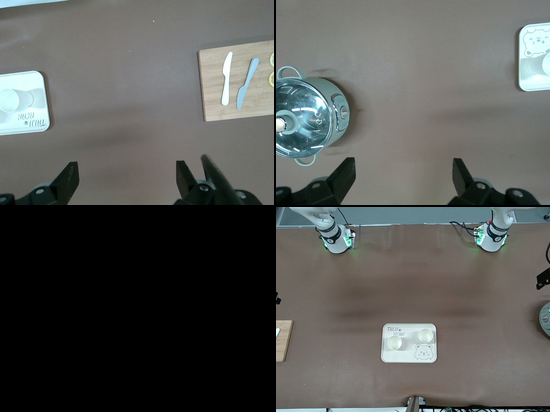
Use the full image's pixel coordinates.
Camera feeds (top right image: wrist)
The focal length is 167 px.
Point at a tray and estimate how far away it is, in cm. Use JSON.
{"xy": [533, 83], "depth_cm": 57.5}
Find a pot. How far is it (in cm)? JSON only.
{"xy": [306, 115], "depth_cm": 55.6}
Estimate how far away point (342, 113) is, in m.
0.518
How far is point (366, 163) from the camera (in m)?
0.640
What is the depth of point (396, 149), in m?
0.628
